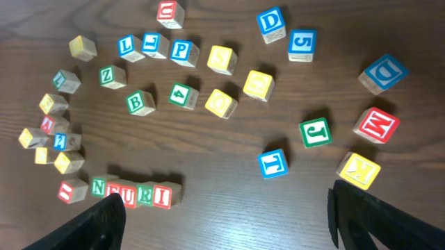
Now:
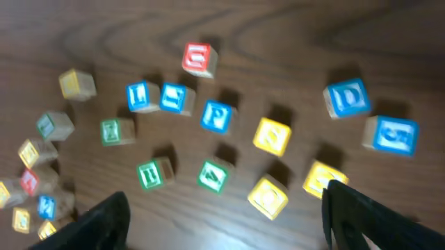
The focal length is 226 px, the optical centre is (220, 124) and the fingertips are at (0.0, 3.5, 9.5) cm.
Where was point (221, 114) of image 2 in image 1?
[184, 48]
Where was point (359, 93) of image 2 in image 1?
[277, 16]
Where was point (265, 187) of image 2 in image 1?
[217, 94]
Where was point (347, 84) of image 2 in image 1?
[269, 12]
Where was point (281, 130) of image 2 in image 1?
[226, 52]
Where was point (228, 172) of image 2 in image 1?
[191, 90]
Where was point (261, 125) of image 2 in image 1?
[212, 50]
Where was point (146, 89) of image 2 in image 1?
[132, 40]
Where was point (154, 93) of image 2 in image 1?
[138, 43]
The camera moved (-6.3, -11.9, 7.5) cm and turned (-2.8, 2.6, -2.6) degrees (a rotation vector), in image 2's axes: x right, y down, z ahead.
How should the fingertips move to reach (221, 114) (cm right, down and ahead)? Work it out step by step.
In image 1: (184, 48)
Lens distortion: small
Without the rotation = (184, 48) rotated by (2.8, -2.6, 2.6) degrees = (176, 33)
Shift in y = 33 - 114 = -81 px
Pixels from centre = 33 - 124 = -91 px
Depth = (focal length × move down - pixels from centre × move ahead) / shift = (226 × (-11.9) - (-91) × 7.5) / (-81) = (-2689.4 - (-682.5)) / (-81) = -2006.9 / (-81) = 24.8 cm
Right of the camera = (x - centre x) × depth / focal length = (221 - 220) × 24.8 / 226 = 0.1 cm
Down from the camera = (y - centre y) × depth / focal length = (114 - 124) × 24.8 / 226 = -1.1 cm
Offset = (right, down, depth) - fingertips = (0.1, -1.1, 24.8) - (0.0, 3.5, 9.5) = (0.1, -4.6, 15.3) cm
Between the fingers? no
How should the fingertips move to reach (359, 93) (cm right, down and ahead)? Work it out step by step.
In image 1: (277, 16)
Lens distortion: small
Without the rotation = (277, 16) rotated by (2.8, -2.6, 2.6) degrees = (273, 6)
Shift in y = 6 - 93 = -87 px
Pixels from centre = 6 - 124 = -118 px
Depth = (focal length × move down - pixels from centre × move ahead) / shift = (226 × (-11.9) - (-118) × 7.5) / (-87) = (-2689.4 - (-885)) / (-87) = -1804.4 / (-87) = 20.7 cm
Right of the camera = (x - centre x) × depth / focal length = (359 - 220) × 20.7 / 226 = 12.7 cm
Down from the camera = (y - centre y) × depth / focal length = (93 - 124) × 20.7 / 226 = -2.8 cm
Offset = (right, down, depth) - fingertips = (12.7, -2.8, 20.7) - (0.0, 3.5, 9.5) = (12.7, -6.3, 11.2) cm
Between the fingers? no
